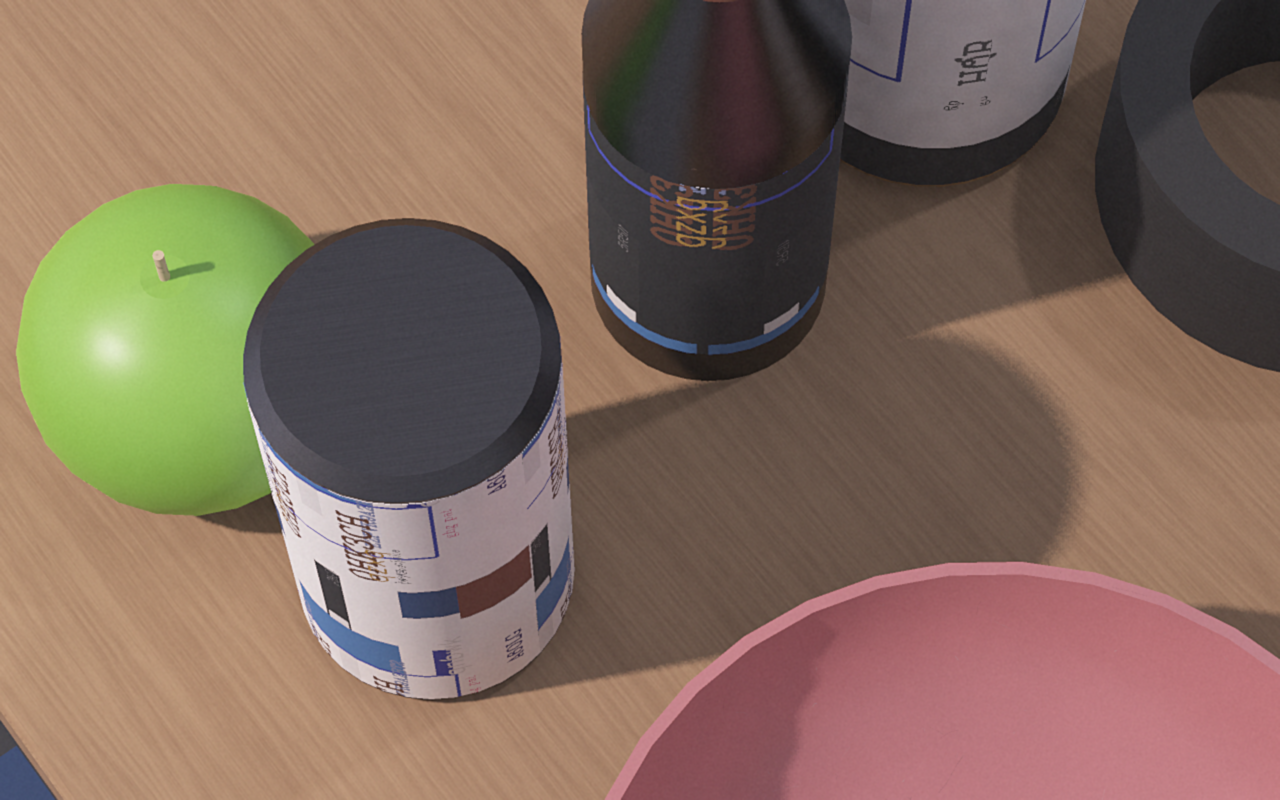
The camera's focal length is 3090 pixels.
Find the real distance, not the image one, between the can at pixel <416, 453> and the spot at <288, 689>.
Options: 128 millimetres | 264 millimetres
128 millimetres
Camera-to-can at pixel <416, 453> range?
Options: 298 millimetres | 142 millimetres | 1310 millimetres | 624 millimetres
624 millimetres
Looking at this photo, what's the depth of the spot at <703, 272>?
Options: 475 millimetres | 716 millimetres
716 millimetres
